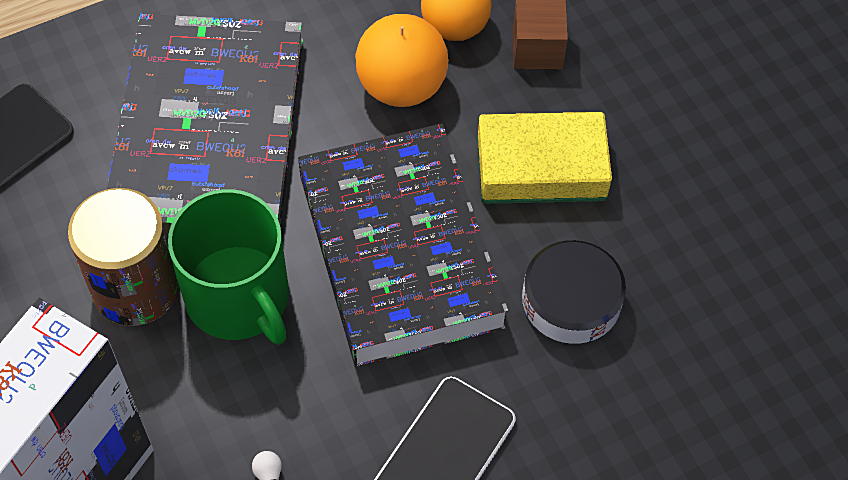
is the block at pixel (539, 34) closer than 2.7 m to the camera
Answer:
Yes.
does point (193, 7) sit closer to the lens than the can at pixel (573, 291) does
Answer:
No.
Please tell me the depth of point (381, 157) as seen from the camera.
Answer:
1.3 m.
distance from camera to the sponge at pixel (543, 157)?
Answer:
1.3 m.
